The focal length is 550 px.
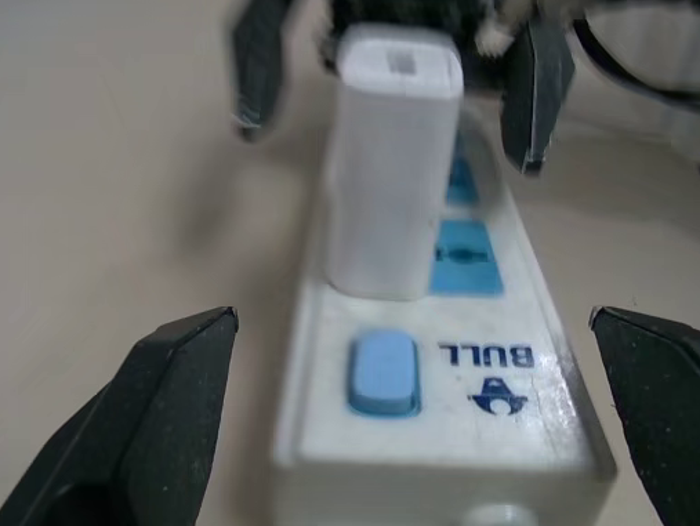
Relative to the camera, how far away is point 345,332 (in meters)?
0.115

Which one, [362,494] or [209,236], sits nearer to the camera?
[362,494]

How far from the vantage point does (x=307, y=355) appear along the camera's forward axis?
0.361 feet

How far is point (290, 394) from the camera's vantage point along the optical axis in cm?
10.4

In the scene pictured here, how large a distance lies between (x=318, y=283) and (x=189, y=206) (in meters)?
0.098

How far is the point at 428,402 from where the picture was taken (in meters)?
0.101

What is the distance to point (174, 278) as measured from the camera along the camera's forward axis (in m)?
0.174

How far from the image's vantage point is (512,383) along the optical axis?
0.105 metres

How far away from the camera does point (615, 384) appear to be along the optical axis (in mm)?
97

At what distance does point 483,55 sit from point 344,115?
0.093 m

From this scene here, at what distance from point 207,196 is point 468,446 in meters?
0.152

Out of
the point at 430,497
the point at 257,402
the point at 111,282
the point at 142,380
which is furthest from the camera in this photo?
the point at 111,282

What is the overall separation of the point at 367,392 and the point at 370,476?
0.58 inches

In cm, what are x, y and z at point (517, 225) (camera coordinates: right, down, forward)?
(4.5, -1.0, 14.8)

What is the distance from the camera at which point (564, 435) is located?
96 mm

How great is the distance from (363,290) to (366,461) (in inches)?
1.65

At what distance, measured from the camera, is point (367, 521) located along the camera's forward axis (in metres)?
0.101

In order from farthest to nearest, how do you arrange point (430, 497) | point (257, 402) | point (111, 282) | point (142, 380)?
point (111, 282)
point (257, 402)
point (430, 497)
point (142, 380)

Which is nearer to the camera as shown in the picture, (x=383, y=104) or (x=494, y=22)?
(x=383, y=104)

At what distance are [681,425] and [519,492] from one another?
0.032 metres

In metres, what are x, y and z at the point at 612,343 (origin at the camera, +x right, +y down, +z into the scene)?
(0.048, 0.015, 0.098)

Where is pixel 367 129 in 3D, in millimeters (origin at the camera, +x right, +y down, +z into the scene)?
(3, -25, 103)
